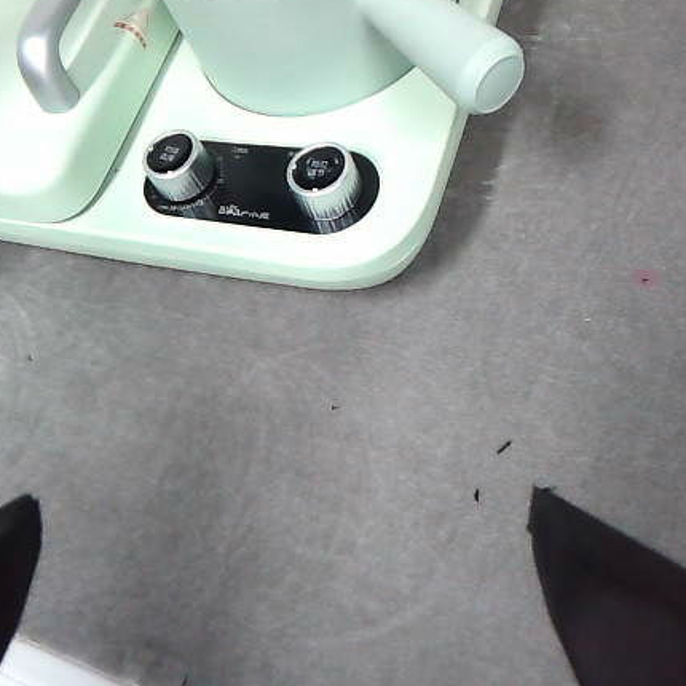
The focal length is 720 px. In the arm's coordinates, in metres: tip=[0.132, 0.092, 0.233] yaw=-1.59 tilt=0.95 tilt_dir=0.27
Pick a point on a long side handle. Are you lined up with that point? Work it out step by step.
Long side handle: pixel (473, 59)
Where the gripper would land if it went straight down: (475, 664)
Gap right in the picture ≈ 0.043 m
Gap up in the picture ≈ 0.203 m
Picture right, in the arm's axes = (cos(yaw), sin(yaw)) = (cos(-1.59), sin(-1.59)) = (-0.019, -1.000)
Picture up, in the arm's axes = (-sin(yaw), cos(yaw)) = (1.000, -0.019)
Move = gap right × picture right + gap up × picture up = 0.043 × (-0.019, -1.000) + 0.203 × (1.000, -0.019) = (0.202, -0.047) m
Goal = tip + move = (0.132, 0.092) + (0.202, -0.047) = (0.334, 0.045) m
Length of the move = √(0.202² + (-0.047)²) = 0.207 m
Lined up (within 0.02 m)? 0.207 ≥ 0.02, so no
